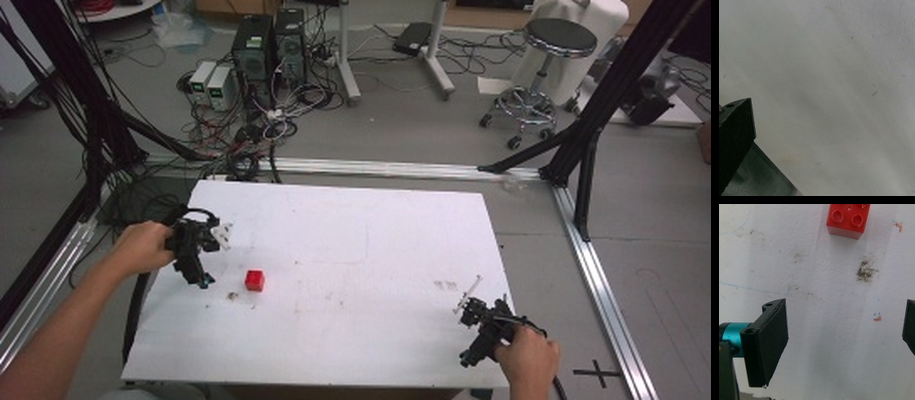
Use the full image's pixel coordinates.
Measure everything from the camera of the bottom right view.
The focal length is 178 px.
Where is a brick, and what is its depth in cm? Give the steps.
Pixel: (848, 219)
Opposite edges: (827, 214), (866, 222)
Size in the image = sqrt((866 - 827)**2 + (222 - 214)**2) = 40 px
Real size ~ 3.1 cm
Distance = focal length * real size / size in the image = 178 * 3.1 / 40 = 13.8 cm
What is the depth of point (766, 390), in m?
0.220
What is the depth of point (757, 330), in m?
0.069
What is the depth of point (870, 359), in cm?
20.5
